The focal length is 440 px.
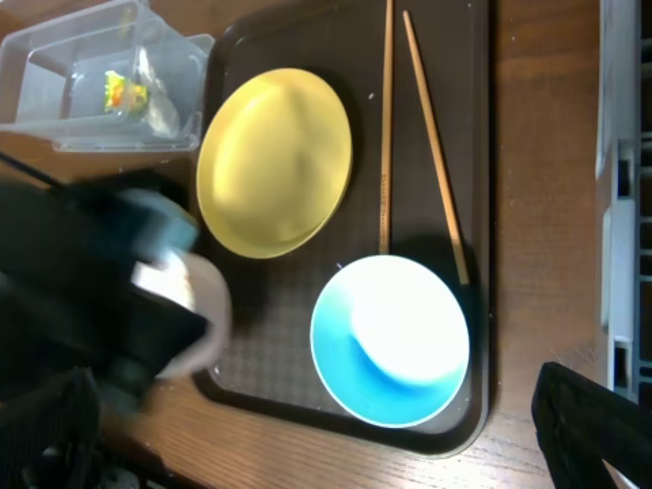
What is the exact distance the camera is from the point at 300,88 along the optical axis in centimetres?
42.1

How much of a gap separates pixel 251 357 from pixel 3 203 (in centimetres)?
28.5

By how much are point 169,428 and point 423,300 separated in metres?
0.324

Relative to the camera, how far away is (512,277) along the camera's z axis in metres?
0.321

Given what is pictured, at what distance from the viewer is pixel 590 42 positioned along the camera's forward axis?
0.311 meters

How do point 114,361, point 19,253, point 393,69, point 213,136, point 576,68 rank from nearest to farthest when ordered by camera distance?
point 19,253
point 114,361
point 576,68
point 393,69
point 213,136

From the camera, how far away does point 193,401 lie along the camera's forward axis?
1.522 ft

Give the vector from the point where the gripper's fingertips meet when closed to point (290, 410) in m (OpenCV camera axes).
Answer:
(-0.029, 0.117, 0.305)

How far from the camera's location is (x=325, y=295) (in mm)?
344

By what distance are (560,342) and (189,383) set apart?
357mm

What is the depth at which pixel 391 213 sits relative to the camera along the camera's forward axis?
1.215ft

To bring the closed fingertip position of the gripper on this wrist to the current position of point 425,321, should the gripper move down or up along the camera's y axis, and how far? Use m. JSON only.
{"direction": "down", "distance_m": 0.025}

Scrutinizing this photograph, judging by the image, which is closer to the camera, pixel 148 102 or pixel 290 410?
pixel 290 410

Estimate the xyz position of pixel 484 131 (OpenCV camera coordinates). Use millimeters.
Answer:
(119, -86, 337)

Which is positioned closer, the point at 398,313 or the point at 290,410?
the point at 398,313

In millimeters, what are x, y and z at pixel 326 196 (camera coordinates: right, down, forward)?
(0, -44, 402)

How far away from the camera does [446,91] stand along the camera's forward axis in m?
0.357

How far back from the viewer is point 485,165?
0.332m

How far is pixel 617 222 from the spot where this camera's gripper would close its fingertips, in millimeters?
188

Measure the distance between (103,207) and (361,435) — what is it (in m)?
0.262

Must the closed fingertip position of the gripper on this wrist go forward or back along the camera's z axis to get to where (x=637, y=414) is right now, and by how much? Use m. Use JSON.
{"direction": "back", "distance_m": 0.024}

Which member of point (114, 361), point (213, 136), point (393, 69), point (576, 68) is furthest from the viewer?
point (213, 136)

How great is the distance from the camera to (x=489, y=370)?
322 mm

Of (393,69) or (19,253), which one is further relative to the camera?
(393,69)

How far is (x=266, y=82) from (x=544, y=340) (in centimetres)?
33.4

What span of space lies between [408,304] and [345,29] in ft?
0.857

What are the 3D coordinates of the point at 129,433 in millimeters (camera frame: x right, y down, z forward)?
(-233, 225, 510)
